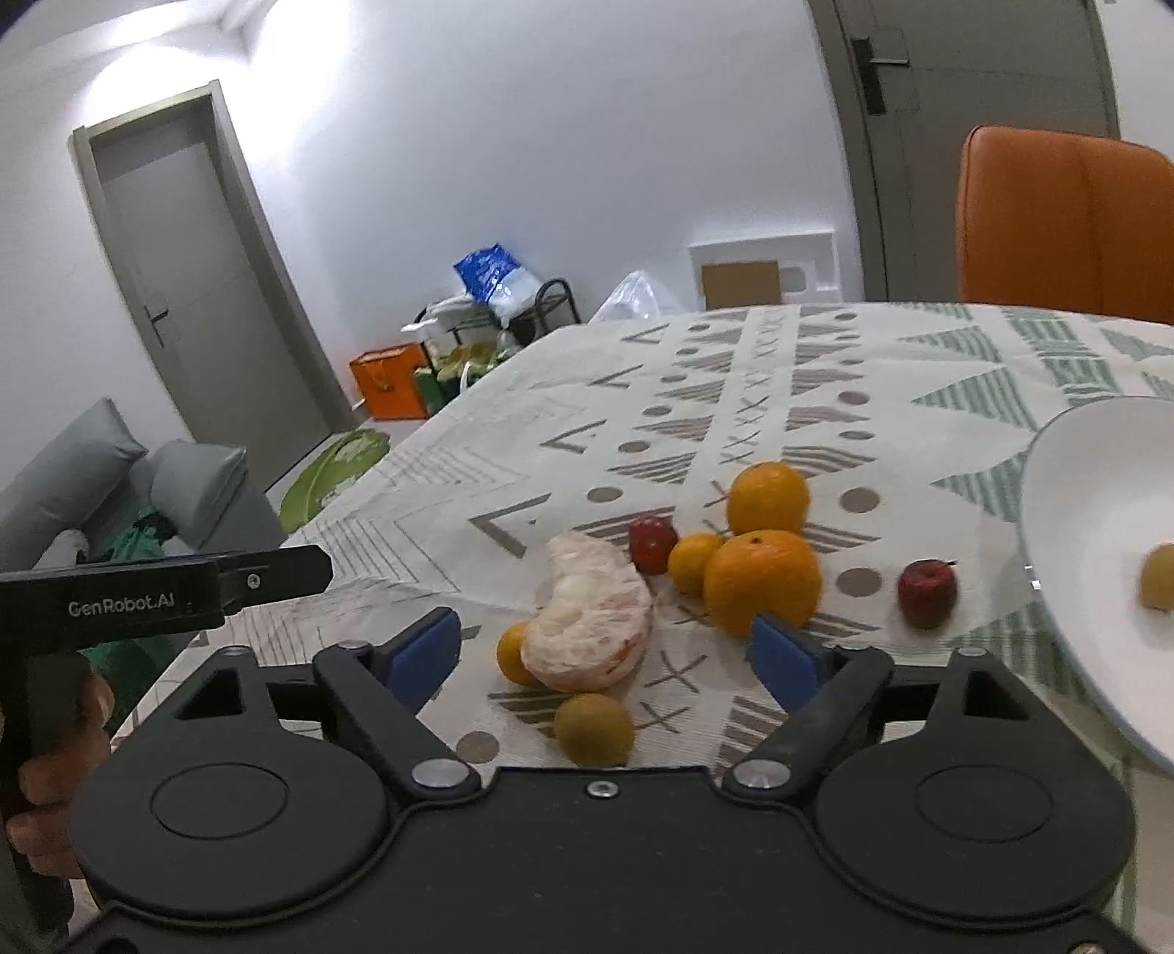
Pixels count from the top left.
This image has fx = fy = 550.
Is the dark red fruit located at (650, 534) too wide for a 0.04 meters grip?
(A) No
(B) Yes
Answer:
A
To drag the small yellow fruit located at (593, 726) across to the dark red fruit located at (650, 534), does it go up or down in the image?
(A) up
(B) down
Answer:
A
